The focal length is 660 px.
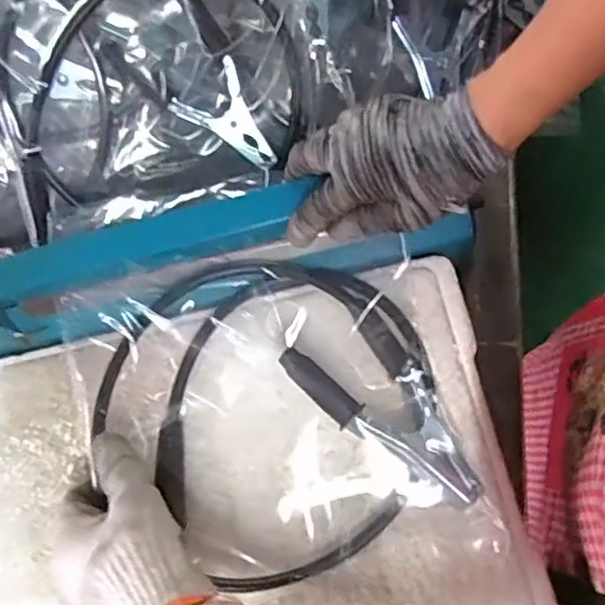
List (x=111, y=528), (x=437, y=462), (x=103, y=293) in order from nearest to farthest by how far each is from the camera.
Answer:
1. (x=111, y=528)
2. (x=437, y=462)
3. (x=103, y=293)

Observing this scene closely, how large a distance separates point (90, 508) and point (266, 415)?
4.99 inches

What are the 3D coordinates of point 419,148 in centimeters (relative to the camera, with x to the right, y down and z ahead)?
(7.1, -9.4, 40.1)

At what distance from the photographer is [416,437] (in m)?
0.424

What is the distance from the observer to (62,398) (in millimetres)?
473

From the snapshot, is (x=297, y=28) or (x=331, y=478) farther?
(x=297, y=28)

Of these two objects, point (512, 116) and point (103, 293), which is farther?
point (103, 293)

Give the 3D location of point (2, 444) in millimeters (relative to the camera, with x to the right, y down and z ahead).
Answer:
(-212, 100, 466)

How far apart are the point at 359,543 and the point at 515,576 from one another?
0.101 meters

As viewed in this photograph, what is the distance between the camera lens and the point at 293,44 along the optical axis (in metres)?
0.505

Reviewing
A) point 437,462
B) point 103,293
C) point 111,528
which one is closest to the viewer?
point 111,528

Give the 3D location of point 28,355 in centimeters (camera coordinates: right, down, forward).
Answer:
(-20.2, 3.9, 48.7)

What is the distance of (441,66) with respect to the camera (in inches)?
19.89

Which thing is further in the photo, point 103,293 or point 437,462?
point 103,293

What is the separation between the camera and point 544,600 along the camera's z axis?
0.426m

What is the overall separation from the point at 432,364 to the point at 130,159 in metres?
0.292

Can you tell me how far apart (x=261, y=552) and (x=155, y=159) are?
31.5cm

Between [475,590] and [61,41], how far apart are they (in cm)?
48.2

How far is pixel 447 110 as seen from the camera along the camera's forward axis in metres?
0.404

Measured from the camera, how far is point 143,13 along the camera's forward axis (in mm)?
522

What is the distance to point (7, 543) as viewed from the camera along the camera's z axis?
1.468 feet

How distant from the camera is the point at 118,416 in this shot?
0.464 m

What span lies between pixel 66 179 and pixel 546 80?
1.242 feet
